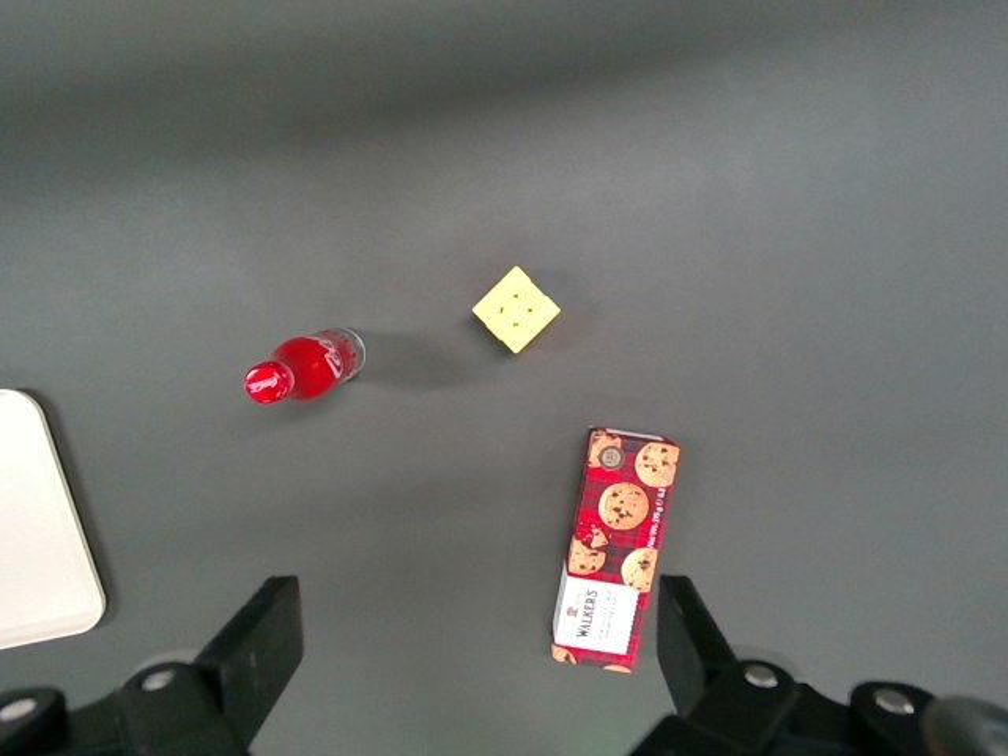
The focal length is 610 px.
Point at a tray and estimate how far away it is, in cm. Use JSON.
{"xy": [40, 528], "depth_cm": 62.6}
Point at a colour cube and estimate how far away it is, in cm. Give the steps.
Pixel: (518, 309)
Edge pixels: (492, 334), (537, 289)
Apparent span = √((537 − 492)² + (334 − 289)²) = 64 px
Real span ≈ 5.7 cm
Distance from the camera = focal length × real span / apparent span = 610 × 5.7 / 64 = 54.3 cm
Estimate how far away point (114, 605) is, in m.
0.643
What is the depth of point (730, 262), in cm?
59.0
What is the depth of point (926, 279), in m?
0.593
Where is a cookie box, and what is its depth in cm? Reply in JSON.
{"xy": [615, 545], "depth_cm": 59.1}
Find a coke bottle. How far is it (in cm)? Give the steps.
Pixel: (303, 363)
Edge pixels: (296, 337), (312, 399)
Apparent span = √((312 − 296)² + (399 − 337)²) = 64 px
Real span ≈ 5.3 cm
Distance from the camera = focal length × real span / apparent span = 610 × 5.3 / 64 = 50.5 cm
